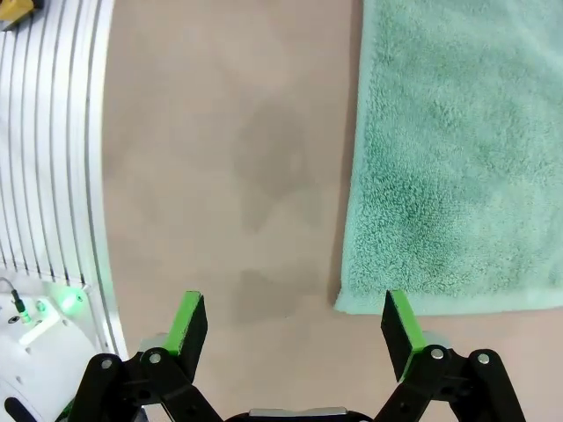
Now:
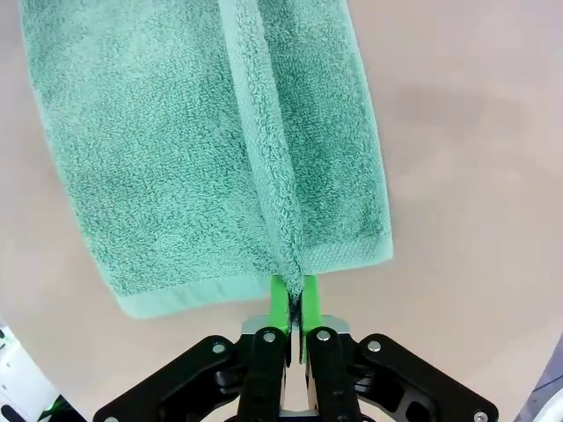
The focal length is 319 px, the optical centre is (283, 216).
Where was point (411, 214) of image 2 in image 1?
out of view
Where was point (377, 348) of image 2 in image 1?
on the gripper
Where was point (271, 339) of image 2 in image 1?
on the gripper
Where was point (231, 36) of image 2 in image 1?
out of view
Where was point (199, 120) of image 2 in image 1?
out of view
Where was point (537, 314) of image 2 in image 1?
out of view
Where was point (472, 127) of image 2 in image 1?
out of view
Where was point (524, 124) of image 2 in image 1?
out of view
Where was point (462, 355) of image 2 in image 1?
out of view
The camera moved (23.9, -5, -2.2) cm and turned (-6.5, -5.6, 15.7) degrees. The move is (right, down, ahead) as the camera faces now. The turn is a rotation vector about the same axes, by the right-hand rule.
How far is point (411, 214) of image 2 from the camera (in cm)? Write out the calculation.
In image 1: out of view, so can't triangulate
Estimated depth ≈ 17.6 cm
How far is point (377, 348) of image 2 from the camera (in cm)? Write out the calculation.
In image 1: it moves with the camera, so can't triangulate
Estimated depth ≈ 9.6 cm
